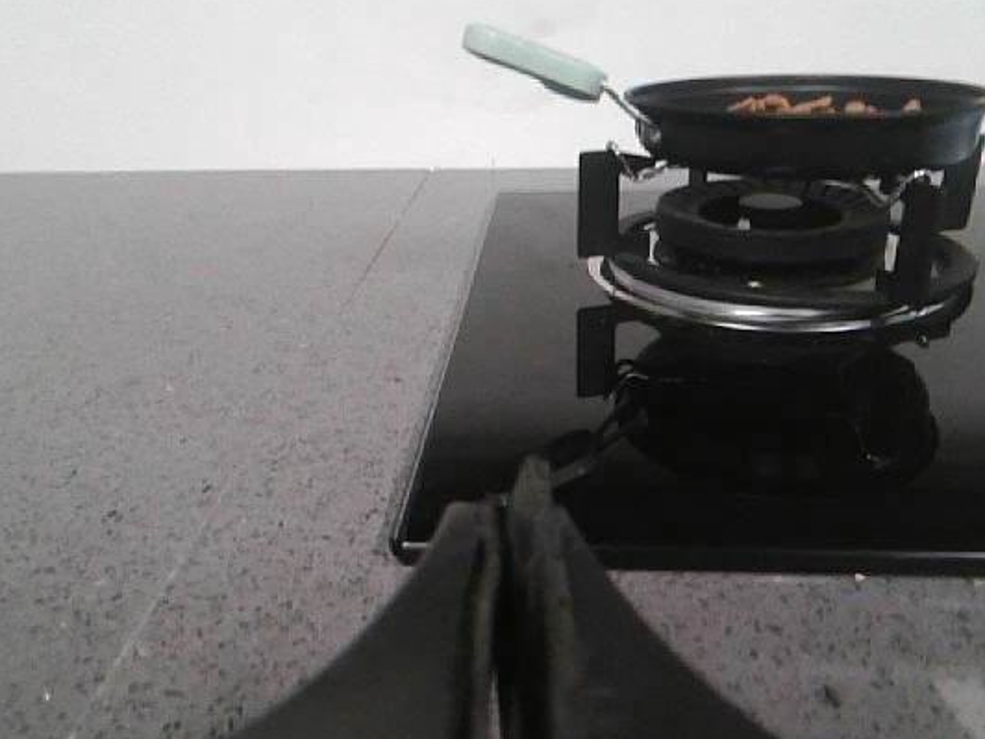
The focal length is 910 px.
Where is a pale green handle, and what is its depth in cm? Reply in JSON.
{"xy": [571, 75], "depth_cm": 39.0}
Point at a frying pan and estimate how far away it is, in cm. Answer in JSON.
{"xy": [685, 121], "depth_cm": 37.3}
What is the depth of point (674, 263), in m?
0.431
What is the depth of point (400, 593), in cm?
9.5
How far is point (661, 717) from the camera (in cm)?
7.0
